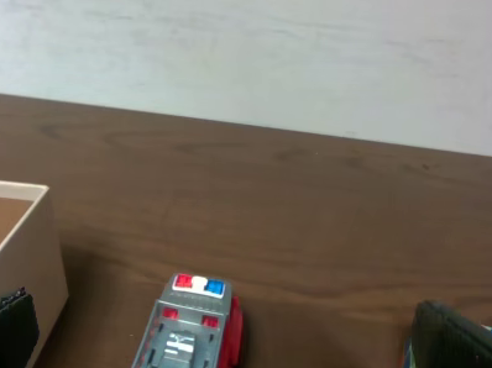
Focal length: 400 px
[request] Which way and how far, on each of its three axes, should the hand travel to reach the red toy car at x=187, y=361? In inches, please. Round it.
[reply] 1 to the left / 3 down / 2 forward
